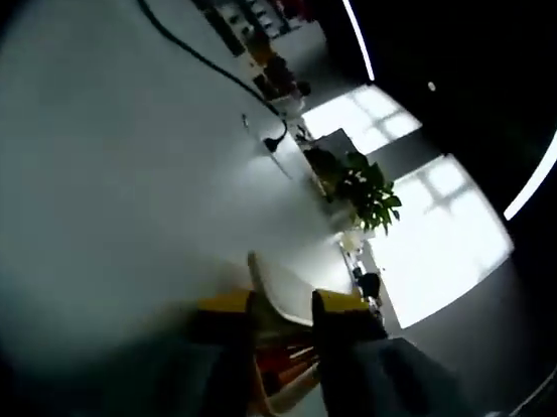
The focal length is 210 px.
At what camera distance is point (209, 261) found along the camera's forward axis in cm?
13.0

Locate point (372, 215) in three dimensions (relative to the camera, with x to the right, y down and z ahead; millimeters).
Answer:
(453, 35, 953)

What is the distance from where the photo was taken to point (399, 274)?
2.043 meters

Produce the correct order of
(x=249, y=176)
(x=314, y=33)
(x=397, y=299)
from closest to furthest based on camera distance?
(x=249, y=176) → (x=397, y=299) → (x=314, y=33)

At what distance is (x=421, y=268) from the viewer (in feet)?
6.315

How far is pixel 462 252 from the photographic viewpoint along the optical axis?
1697 millimetres

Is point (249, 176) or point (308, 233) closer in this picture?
point (249, 176)

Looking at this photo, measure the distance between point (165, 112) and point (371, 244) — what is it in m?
2.577

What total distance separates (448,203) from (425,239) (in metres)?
0.573

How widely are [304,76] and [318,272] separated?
5.187 meters

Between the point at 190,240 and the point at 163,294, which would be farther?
the point at 190,240

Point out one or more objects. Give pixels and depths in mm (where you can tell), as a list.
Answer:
- black cable (205, 58)
- potted plant (366, 193): 938 mm

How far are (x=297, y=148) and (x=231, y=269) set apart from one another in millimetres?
1016

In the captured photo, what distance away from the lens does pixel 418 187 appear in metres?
2.308

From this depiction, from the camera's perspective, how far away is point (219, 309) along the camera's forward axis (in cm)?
8.8

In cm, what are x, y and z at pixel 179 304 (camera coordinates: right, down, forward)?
(-5.1, 5.0, 9.2)

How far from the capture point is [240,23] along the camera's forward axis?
1.890 meters

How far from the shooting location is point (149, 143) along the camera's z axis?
0.393ft
